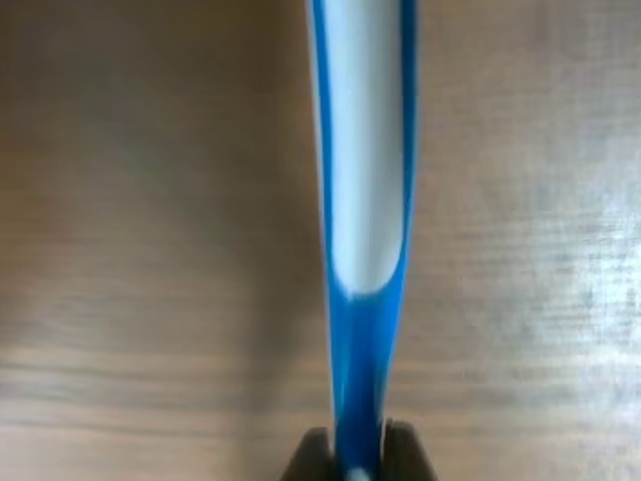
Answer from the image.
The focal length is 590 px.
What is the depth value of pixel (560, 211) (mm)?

94 millimetres

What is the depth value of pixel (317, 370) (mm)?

122 millimetres

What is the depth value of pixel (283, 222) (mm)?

102 millimetres

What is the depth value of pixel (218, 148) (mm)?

95 millimetres

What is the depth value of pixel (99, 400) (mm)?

135 millimetres

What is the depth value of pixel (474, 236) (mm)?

99 millimetres

